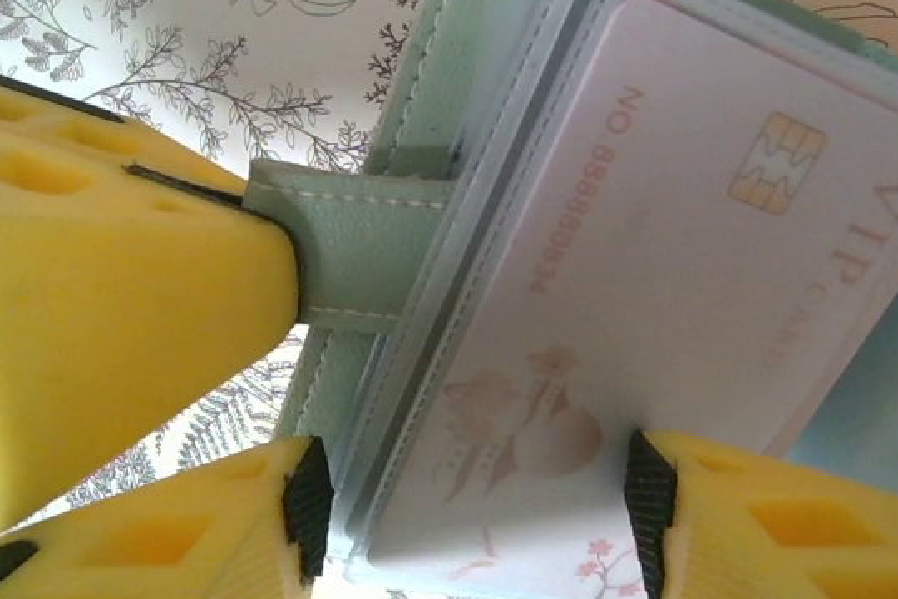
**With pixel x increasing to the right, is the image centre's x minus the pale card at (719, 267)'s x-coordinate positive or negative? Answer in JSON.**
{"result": "negative"}

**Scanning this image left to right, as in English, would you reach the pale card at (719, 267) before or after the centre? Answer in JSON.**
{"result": "after"}

